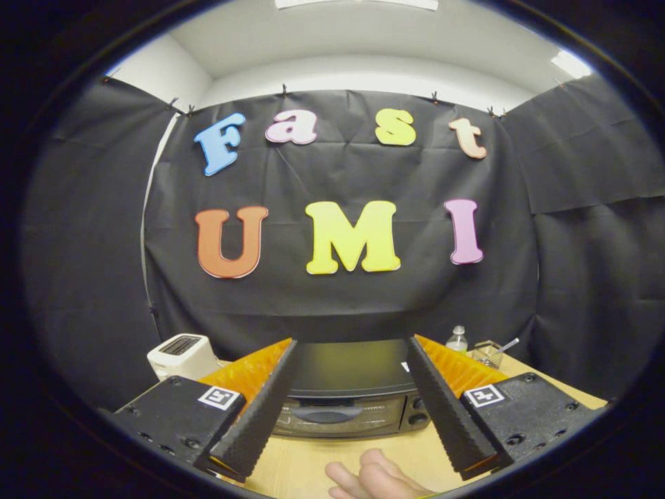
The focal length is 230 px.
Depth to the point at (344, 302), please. around 795 mm
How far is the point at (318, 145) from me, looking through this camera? around 906 mm
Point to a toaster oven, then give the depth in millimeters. (348, 398), 271 mm
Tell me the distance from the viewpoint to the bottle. around 471 mm
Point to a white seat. no white seat visible
